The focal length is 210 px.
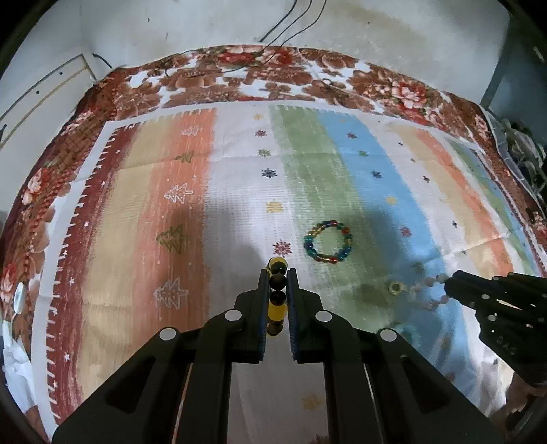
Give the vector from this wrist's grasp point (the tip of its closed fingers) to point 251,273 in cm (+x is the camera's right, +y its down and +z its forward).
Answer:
(-2.8, 1.8, 9.5)

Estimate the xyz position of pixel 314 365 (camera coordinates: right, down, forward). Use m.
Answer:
(0.036, 0.140, 0.173)

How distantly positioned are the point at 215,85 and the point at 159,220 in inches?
17.80

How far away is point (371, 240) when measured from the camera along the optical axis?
264 millimetres

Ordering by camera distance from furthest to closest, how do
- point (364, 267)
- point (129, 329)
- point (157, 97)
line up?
point (157, 97) → point (364, 267) → point (129, 329)

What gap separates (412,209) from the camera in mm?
303

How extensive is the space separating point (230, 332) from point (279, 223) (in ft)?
0.668

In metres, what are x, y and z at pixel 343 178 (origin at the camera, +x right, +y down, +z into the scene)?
(0.107, -0.075, 0.320)

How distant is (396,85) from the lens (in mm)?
582

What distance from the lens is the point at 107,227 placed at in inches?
9.12

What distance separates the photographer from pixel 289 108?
1.419ft

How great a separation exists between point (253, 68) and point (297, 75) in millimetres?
147

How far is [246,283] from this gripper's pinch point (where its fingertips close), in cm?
9.8

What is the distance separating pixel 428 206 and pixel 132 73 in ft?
3.207

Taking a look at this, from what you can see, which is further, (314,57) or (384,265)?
(314,57)

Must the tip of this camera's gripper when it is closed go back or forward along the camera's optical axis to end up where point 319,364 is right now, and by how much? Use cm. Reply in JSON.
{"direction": "forward", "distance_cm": 4.3}

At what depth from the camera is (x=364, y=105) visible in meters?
0.523

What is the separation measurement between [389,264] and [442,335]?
0.446ft

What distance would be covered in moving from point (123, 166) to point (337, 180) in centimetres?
37.8

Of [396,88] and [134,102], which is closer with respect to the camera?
[134,102]

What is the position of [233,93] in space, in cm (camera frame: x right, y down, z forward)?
(-11.4, -34.3, 46.0)

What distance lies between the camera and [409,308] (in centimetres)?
21.3

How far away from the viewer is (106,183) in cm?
27.4

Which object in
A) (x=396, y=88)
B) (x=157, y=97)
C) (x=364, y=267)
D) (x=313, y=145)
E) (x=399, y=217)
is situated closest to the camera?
(x=364, y=267)

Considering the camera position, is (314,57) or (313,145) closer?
(313,145)

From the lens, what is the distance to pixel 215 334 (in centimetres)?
6.2

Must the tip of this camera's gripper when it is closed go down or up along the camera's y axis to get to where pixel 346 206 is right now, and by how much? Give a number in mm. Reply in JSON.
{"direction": "up", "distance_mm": 62}
